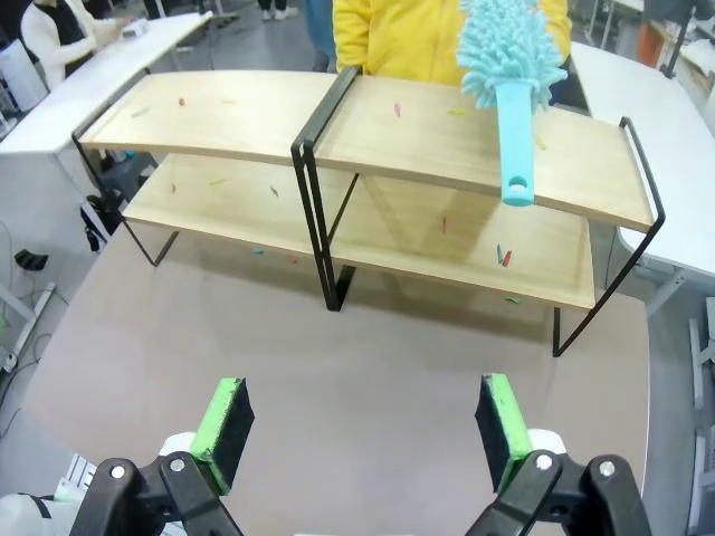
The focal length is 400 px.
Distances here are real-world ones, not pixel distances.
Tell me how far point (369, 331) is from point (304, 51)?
3.145 metres

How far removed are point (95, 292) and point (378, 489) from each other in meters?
0.710

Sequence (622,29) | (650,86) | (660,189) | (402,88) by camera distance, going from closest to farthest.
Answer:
(402,88) < (660,189) < (650,86) < (622,29)

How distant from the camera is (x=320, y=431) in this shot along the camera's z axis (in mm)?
596

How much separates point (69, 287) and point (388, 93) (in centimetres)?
215.8

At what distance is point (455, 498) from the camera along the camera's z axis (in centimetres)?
52.6

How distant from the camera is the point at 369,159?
42.0cm

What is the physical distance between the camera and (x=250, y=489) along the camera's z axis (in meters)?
0.547

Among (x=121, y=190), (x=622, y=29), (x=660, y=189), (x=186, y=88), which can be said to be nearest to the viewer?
(x=186, y=88)

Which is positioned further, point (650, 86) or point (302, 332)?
point (650, 86)

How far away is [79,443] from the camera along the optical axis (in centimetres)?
57.9

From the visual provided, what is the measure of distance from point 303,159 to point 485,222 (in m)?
0.313

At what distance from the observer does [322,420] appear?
606 mm

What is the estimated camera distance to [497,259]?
1.836 feet

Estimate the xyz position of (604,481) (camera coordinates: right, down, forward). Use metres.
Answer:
(0.061, 0.051, 0.078)

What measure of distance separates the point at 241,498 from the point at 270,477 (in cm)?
5.9

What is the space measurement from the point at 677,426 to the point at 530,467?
186.7 centimetres

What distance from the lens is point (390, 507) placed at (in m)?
0.525

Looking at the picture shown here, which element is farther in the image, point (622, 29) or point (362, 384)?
point (622, 29)

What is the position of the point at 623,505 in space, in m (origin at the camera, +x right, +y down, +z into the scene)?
(0.063, 0.055, 0.070)

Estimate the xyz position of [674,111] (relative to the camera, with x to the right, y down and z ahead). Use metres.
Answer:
(1.181, -0.618, 1.080)

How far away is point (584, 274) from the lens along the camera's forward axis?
53.6cm

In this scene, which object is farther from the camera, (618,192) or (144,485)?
(618,192)
